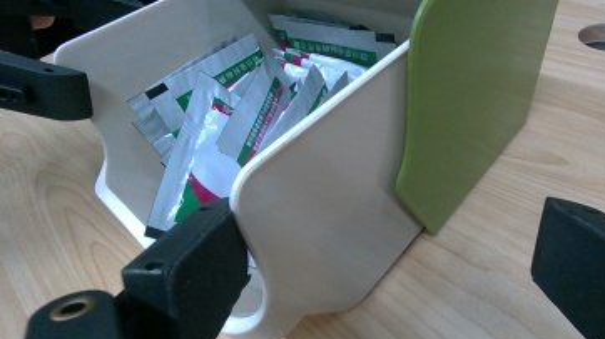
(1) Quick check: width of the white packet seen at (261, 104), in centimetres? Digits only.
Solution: 1.8
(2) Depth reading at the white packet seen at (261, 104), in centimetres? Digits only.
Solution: 17.3
